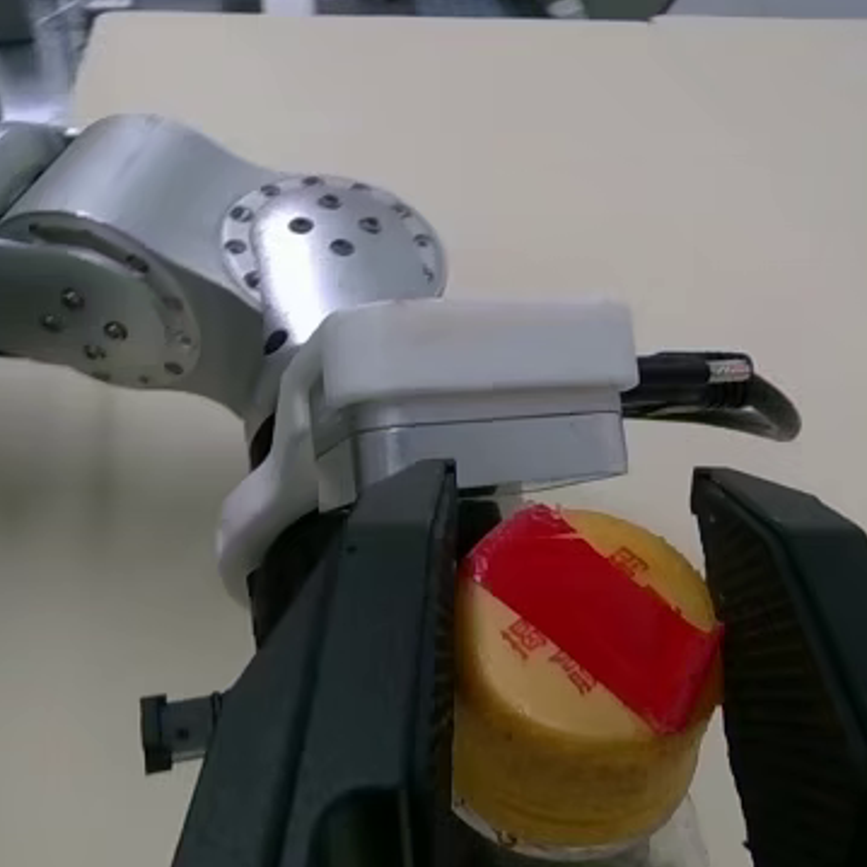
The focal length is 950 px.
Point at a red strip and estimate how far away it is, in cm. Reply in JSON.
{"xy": [537, 566], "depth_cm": 8.8}
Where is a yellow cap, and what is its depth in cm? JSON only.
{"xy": [559, 766], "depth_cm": 8.1}
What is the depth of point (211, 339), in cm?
22.6
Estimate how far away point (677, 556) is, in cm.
9.1
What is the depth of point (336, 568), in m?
0.08
